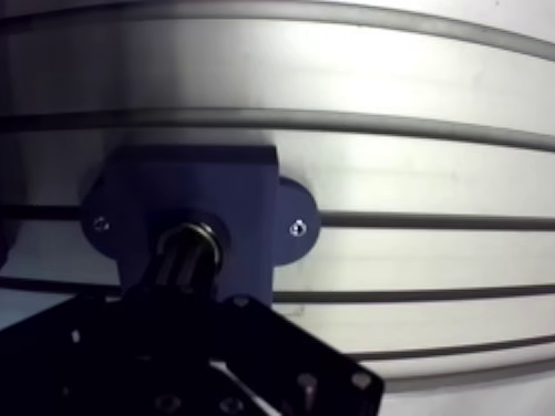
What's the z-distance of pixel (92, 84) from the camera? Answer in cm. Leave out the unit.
17.5

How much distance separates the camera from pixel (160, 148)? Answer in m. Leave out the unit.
0.184

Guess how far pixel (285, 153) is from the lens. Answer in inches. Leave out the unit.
7.7

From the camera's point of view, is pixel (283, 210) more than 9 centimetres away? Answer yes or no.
yes

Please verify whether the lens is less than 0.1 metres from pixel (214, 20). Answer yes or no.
no

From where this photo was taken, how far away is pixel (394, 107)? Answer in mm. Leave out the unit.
187

